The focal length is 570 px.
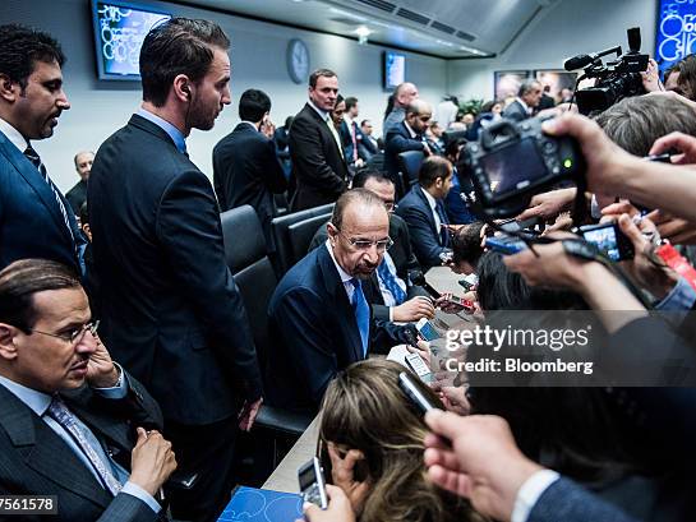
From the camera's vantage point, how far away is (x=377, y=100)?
9.94 metres

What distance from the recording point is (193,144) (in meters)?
5.40

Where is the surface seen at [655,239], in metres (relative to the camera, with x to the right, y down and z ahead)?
(0.47, -0.03, 0.86)

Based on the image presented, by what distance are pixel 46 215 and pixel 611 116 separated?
1467mm

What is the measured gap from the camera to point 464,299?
2009 millimetres

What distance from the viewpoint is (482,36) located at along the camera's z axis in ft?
34.5

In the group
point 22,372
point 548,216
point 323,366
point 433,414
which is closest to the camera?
point 433,414

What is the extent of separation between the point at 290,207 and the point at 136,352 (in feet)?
8.22

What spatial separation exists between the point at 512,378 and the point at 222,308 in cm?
97

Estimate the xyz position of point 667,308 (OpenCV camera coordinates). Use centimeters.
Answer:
(45, 7, 80)

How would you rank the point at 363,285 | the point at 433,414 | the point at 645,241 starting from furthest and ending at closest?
the point at 363,285 → the point at 645,241 → the point at 433,414

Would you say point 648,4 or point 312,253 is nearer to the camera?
point 312,253

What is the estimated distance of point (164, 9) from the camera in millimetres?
4776

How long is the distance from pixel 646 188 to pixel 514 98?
7.13 m

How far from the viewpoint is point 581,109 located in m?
1.71

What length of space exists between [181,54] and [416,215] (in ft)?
5.76

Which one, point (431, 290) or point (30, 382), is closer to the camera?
point (30, 382)

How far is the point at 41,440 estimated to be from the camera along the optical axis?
116 centimetres

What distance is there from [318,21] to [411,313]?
5727 mm

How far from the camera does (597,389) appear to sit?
0.64 m

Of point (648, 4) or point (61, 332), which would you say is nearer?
point (61, 332)

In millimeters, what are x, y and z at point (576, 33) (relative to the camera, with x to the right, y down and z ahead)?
(4627, -4599, 11474)

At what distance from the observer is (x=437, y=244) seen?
3.10 m
